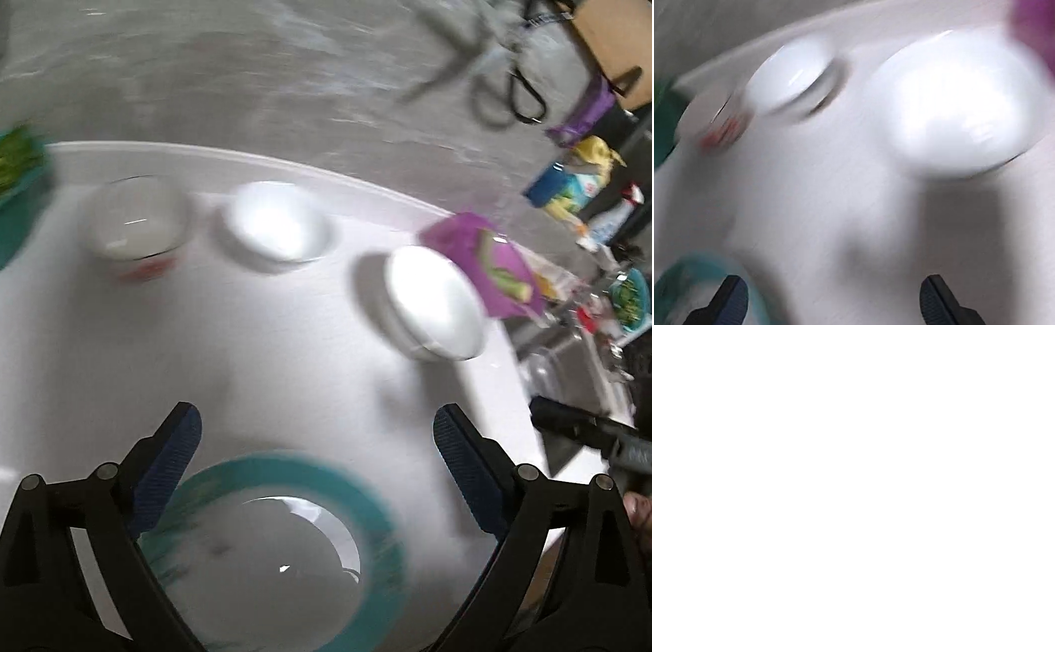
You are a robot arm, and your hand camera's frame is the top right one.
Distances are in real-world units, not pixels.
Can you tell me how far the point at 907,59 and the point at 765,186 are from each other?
0.734ft

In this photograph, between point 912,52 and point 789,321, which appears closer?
point 789,321

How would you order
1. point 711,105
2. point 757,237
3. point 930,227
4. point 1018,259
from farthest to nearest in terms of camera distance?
point 711,105
point 757,237
point 930,227
point 1018,259

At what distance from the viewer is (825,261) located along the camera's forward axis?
25.7cm

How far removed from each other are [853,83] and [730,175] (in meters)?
0.193

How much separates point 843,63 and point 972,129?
0.203 metres

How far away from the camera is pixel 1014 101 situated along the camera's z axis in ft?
0.867

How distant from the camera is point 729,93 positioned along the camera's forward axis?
367 millimetres

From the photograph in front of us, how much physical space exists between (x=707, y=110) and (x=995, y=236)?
1.188 feet

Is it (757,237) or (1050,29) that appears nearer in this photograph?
(1050,29)

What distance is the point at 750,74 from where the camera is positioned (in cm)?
45.7

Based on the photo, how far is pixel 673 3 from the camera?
0.341 meters

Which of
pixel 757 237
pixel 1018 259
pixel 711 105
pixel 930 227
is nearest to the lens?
pixel 1018 259

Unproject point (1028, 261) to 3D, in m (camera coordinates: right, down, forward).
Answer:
(0.129, 0.067, 0.189)

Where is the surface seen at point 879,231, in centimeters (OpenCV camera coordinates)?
(2.1, 5.8, 25.2)

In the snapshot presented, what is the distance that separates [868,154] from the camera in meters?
0.300

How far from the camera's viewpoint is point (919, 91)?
317 millimetres

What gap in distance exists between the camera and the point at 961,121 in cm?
27.6

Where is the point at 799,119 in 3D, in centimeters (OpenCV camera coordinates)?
(-6.7, -5.4, 37.1)

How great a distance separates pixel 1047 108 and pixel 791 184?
27.0 centimetres

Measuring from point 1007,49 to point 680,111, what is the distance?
53.0cm

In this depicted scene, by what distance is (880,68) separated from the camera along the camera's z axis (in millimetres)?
361

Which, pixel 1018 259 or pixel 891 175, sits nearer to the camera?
pixel 1018 259
